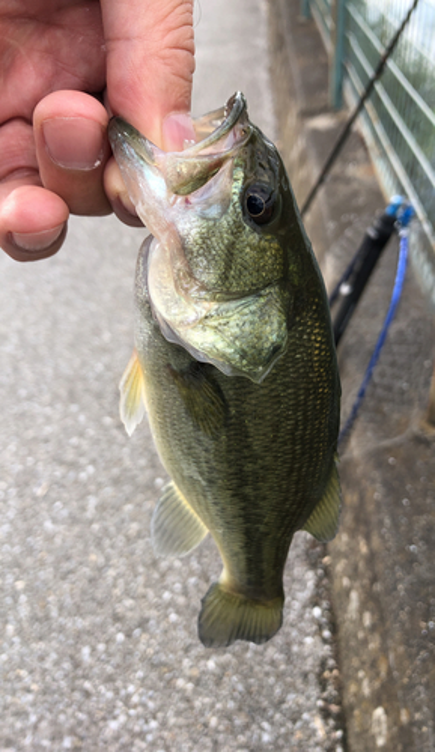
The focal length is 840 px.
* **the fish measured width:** 70 millimeters
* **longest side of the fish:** 175 millimeters
